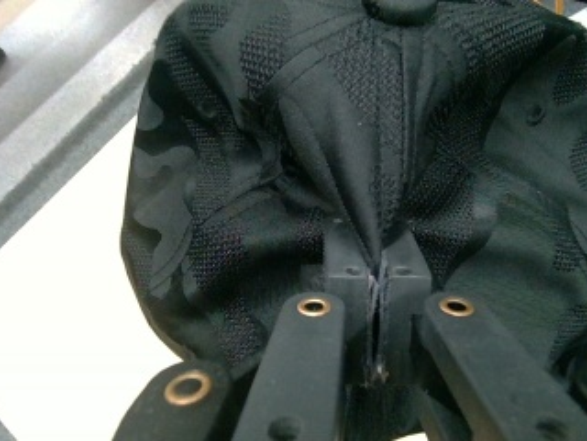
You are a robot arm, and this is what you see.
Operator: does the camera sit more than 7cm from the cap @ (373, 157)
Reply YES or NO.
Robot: YES.
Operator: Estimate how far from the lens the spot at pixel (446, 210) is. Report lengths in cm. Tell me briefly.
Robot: Approximately 12.1cm.
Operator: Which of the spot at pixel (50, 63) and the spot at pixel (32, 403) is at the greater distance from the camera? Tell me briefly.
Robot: The spot at pixel (50, 63) is further.
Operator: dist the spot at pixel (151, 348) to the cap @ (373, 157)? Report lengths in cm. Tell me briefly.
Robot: Best guess: 42.0cm.
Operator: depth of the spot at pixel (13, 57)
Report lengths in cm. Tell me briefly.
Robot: That's 168.0cm.
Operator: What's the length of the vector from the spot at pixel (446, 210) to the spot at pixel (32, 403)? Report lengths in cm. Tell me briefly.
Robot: 50.4cm or so.
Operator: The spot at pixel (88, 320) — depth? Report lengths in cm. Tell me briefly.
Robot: Somewhere near 47.7cm.
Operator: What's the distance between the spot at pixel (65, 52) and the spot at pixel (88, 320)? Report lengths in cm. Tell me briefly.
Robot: Straight line: 155.3cm.
